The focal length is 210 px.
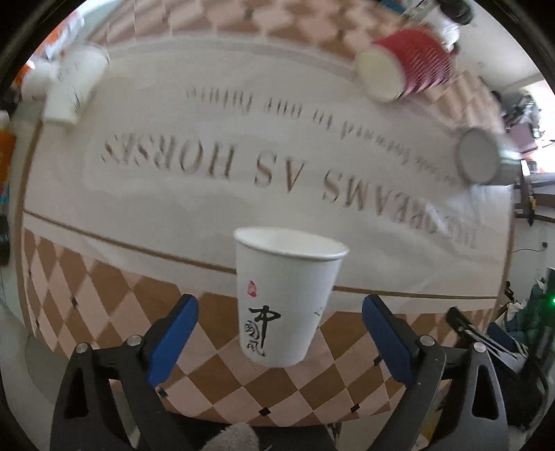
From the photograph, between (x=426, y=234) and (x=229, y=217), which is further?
(x=426, y=234)

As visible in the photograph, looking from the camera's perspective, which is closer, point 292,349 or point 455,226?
point 292,349

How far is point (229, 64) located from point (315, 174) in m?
0.14

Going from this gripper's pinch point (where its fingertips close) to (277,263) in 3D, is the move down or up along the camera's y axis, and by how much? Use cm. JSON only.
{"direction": "up", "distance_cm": 2.1}

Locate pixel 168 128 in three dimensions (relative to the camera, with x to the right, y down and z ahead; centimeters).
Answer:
(-9.8, -9.5, 15.4)

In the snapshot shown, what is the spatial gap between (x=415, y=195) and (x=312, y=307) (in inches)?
6.64

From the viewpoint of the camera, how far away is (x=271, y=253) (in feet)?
0.35

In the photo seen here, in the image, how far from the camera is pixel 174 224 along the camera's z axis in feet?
0.53

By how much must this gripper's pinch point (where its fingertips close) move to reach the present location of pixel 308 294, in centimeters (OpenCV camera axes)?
(1.6, -0.3, -1.8)

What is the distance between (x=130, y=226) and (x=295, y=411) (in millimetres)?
265

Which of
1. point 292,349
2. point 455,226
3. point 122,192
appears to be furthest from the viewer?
point 455,226

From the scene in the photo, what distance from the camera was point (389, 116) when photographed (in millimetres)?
182

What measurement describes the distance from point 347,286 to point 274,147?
138 millimetres

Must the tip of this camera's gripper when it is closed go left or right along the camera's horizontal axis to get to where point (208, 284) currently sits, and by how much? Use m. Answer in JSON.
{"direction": "left", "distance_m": 0.058}

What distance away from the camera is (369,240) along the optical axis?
0.18m

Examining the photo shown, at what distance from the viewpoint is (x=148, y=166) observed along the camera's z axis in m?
0.15

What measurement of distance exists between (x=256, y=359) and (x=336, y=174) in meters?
0.16

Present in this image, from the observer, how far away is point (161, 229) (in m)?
0.16

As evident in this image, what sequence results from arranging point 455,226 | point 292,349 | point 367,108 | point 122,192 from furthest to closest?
1. point 455,226
2. point 367,108
3. point 122,192
4. point 292,349

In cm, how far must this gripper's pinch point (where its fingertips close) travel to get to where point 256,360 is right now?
5.4

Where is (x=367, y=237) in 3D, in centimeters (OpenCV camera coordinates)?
(8.1, 0.2, 18.5)

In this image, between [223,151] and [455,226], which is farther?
[455,226]

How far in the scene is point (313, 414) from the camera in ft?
0.63

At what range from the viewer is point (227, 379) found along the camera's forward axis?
17.4 cm

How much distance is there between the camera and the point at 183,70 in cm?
15.0

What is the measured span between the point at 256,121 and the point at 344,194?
100mm

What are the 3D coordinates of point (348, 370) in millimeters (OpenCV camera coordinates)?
(76, 149, 193)
